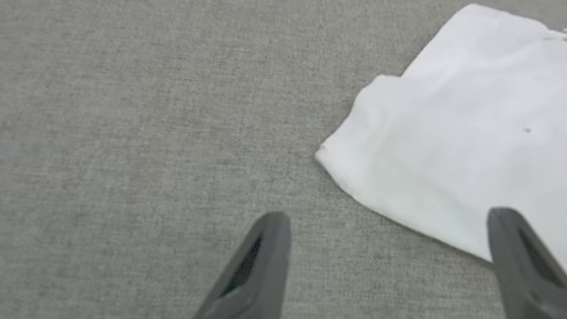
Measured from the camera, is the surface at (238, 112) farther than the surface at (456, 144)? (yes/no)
Yes

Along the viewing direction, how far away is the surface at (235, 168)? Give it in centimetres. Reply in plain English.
Estimated at 19.0 cm.

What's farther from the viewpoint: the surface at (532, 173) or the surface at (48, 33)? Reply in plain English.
The surface at (48, 33) lies farther out.

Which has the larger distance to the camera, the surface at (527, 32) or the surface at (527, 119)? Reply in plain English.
The surface at (527, 32) lies farther out.

